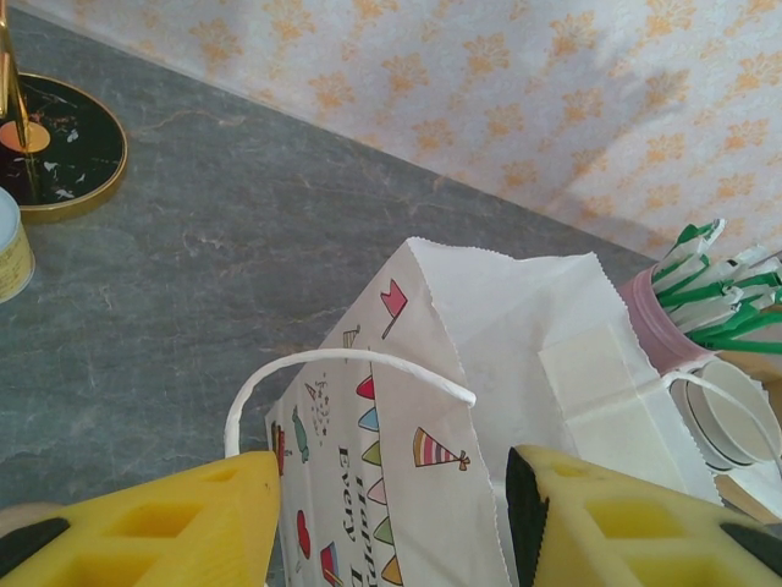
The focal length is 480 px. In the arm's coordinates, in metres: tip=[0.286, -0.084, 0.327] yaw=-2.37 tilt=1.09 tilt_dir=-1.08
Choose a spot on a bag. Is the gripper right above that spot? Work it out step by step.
Bag: pixel (392, 470)
Spot straight below the gripper: (185, 563)
Error right in the image ≈ 0.051 m
Error up in the image ≈ 0.025 m
Image right, in the arm's axes = (cos(yaw), sin(yaw)) = (cos(-2.37), sin(-2.37)) = (-0.717, -0.697)
Image up, in the arm's axes = (-sin(yaw), cos(yaw)) = (0.697, -0.717)
Move = error right × image right + error up × image up = 0.051 × (-0.717, -0.697) + 0.025 × (0.697, -0.717) = (-0.019, -0.053) m
Goal = tip + move = (0.286, -0.084) + (-0.019, -0.053) = (0.267, -0.137) m
Distance to move = √((-0.019)² + (-0.053)²) = 0.056 m
Lined up (within 0.02 m)? 0.056 ≥ 0.02, so no
